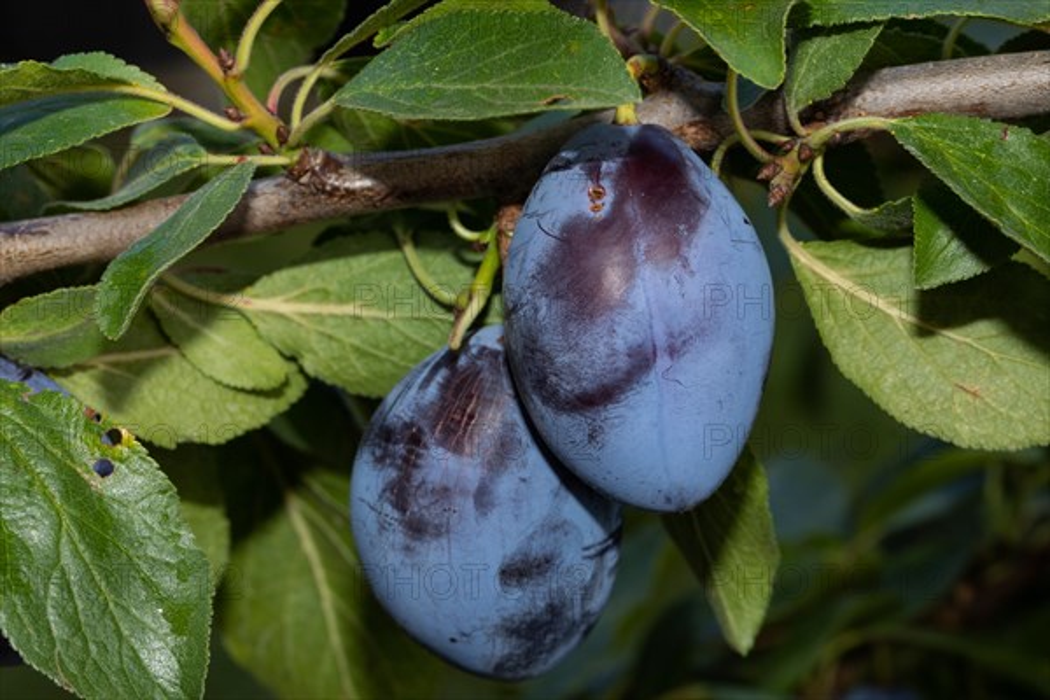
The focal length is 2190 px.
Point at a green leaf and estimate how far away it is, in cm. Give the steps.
Pixel: (170, 392)
Opposite edges: (55, 371), (280, 412)
Apparent size = √((280 − 55)² + (412 − 371)²) = 229 px
Real size ≈ 3.3 cm
Depth = focal length × real size / apparent size = 2190 × 3.3 / 229 = 31.6 cm
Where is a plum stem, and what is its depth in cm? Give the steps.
Pixel: (476, 293)
Opposite edges: (452, 349), (496, 228)
Apparent size = √((496 − 452)² + (349 − 228)²) = 129 px
Real size ≈ 1.7 cm
Depth = focal length × real size / apparent size = 2190 × 1.7 / 129 = 28.9 cm
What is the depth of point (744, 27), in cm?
26.8
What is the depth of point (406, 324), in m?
0.32
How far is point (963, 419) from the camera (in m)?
0.30
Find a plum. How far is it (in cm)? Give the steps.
Pixel: (637, 317)
Opposite edges: (613, 128), (662, 510)
Apparent size = √((662 − 613)² + (510 − 128)²) = 385 px
Real size ≈ 4.8 cm
Depth = focal length × real size / apparent size = 2190 × 4.8 / 385 = 27.3 cm
